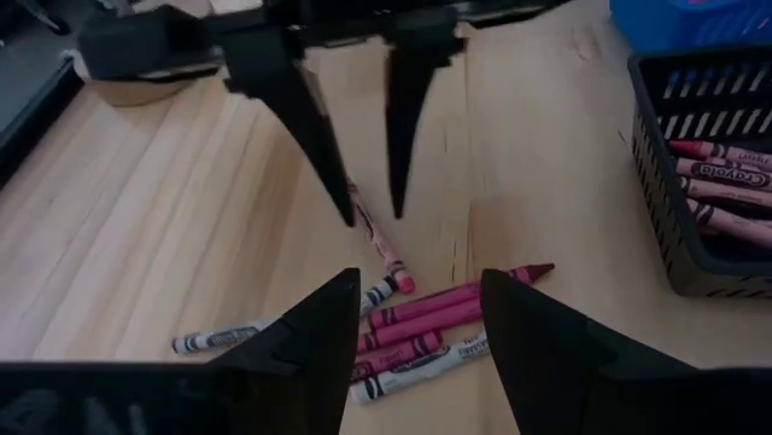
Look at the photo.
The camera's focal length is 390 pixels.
In a copy of this image mirrored top-to-bottom, is the pinkish-red crayon at (x=465, y=291) to the right or left of the slim magenta crayon at (x=712, y=216)? -> Left
Asked which side of the silvery-grey crayon at (x=432, y=364) the slim magenta crayon at (x=712, y=216) is on, which answer would be a lie, right or left? -> Left
Going from the bottom of the image toward the top, which do you get to later: the pinkish-red crayon at (x=465, y=291) or the silvery-grey crayon at (x=432, y=364)? -> The pinkish-red crayon
